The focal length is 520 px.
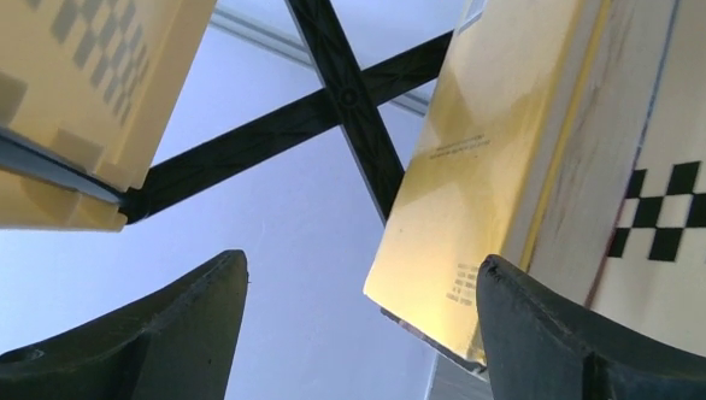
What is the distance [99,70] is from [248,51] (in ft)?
2.158

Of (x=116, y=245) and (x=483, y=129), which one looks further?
(x=116, y=245)

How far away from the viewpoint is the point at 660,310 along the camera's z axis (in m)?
0.169

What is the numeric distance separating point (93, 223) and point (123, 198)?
0.055 meters

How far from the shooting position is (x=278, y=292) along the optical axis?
0.787m

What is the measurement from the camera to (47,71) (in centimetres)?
15.6

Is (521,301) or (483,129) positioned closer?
(521,301)

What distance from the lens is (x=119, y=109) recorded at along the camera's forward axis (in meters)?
0.253

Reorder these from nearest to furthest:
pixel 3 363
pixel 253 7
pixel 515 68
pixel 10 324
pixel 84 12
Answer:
pixel 3 363
pixel 84 12
pixel 515 68
pixel 10 324
pixel 253 7

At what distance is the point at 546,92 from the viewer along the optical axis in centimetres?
19.9

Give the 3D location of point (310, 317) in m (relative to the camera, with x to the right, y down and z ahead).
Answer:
(-0.064, 0.179, 0.794)

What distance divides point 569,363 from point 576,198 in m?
0.134

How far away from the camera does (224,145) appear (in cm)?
33.4

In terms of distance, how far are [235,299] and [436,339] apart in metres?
0.098

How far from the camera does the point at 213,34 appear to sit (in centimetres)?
81.7

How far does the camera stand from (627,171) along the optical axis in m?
0.207

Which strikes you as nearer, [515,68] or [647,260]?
[647,260]

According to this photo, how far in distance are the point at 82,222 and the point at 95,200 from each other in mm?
27

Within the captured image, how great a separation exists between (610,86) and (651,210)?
0.176ft

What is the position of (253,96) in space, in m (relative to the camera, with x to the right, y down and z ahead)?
(-0.154, -0.161, 0.820)

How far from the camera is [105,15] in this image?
0.184m

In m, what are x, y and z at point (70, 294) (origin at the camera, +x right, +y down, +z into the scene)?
(-0.380, 0.128, 0.709)

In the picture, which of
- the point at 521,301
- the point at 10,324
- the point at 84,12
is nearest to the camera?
the point at 521,301
